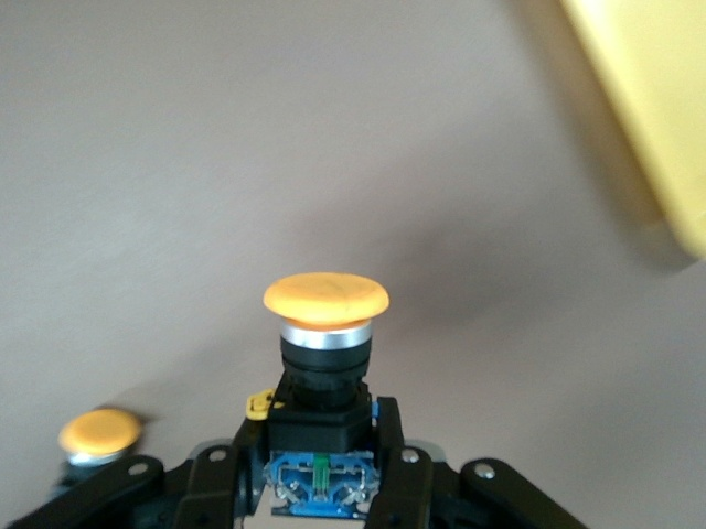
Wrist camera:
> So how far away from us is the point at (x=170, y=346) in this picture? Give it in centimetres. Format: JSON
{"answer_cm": 28.0}
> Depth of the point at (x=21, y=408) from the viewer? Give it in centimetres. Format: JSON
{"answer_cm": 27.8}
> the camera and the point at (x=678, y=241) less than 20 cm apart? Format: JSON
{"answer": false}
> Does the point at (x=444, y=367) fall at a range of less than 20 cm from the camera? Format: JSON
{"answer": false}
